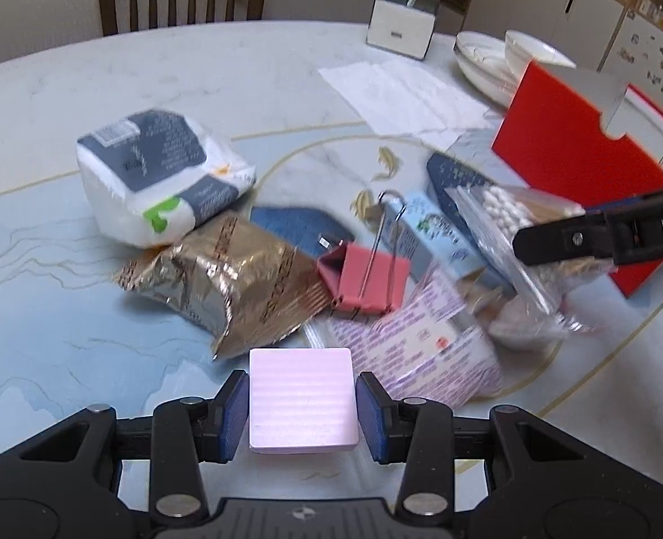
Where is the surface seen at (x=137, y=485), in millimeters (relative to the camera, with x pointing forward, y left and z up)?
(157, 86, -97)

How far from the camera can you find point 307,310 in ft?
0.720

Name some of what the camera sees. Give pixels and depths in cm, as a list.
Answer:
- table (26, 130): 30.2 cm
- pink block (302, 401): 14.7 cm

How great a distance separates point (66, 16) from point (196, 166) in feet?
3.353

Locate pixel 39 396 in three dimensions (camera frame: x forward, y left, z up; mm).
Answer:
(171, 149, -65)

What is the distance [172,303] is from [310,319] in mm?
74

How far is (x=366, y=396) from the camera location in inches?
4.88

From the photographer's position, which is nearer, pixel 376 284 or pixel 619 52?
pixel 376 284

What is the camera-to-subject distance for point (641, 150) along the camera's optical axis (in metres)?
0.262

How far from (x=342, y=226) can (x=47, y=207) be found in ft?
0.701

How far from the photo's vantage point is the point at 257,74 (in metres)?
0.418

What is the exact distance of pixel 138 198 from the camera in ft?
0.649

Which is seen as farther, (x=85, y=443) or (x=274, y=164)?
(x=274, y=164)

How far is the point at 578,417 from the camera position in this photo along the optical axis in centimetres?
22.5

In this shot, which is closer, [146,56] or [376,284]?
[376,284]

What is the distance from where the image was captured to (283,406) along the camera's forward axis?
0.146 meters

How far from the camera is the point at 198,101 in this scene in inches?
14.34

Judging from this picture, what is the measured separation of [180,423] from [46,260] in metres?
0.203
